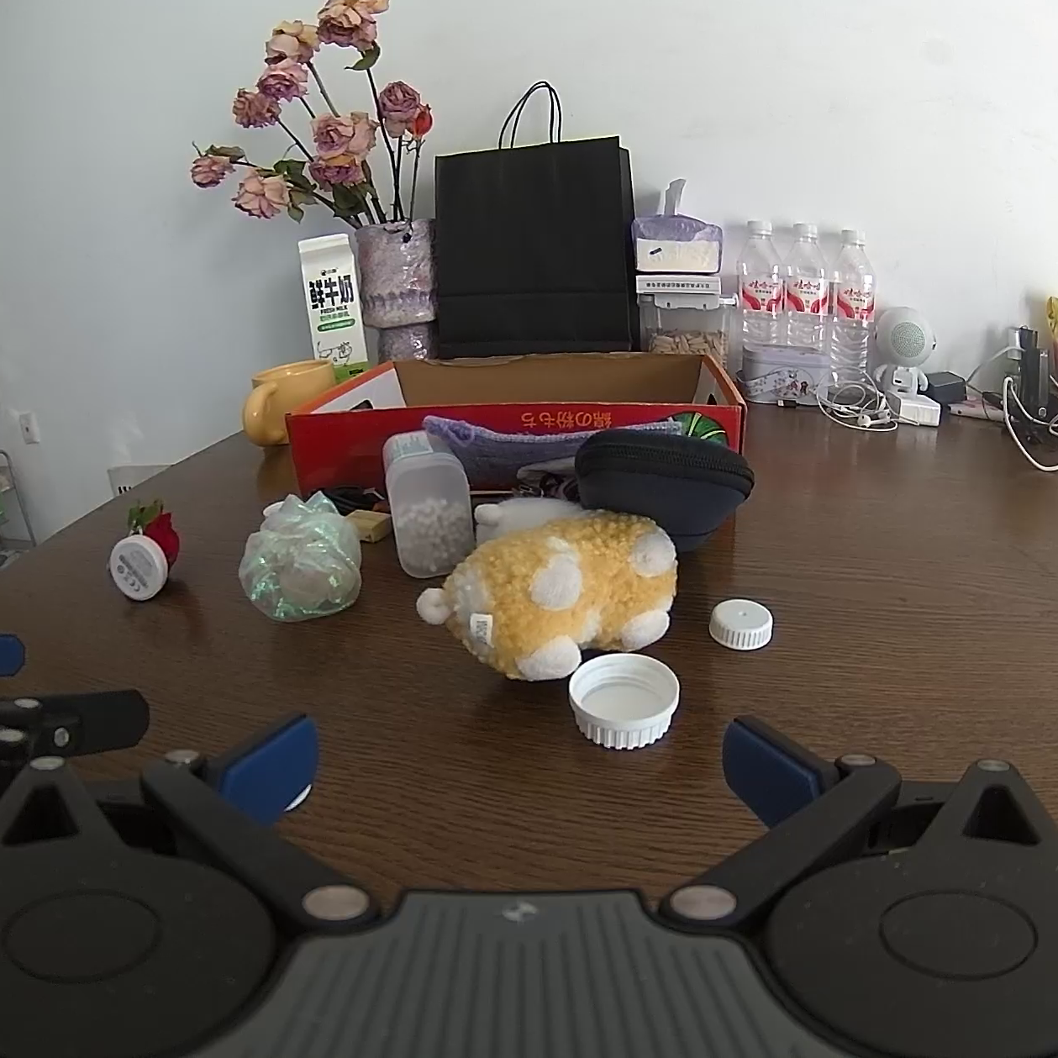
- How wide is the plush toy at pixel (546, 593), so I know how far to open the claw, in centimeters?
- 5.5 cm
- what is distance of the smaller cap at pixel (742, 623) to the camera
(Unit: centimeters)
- 26.8 cm
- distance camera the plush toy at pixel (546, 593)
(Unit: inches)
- 8.7 in
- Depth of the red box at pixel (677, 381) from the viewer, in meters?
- 0.597 m
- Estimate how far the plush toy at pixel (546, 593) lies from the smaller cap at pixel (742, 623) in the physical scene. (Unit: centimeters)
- 10.3 cm
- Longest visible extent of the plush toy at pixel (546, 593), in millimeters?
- 95 mm
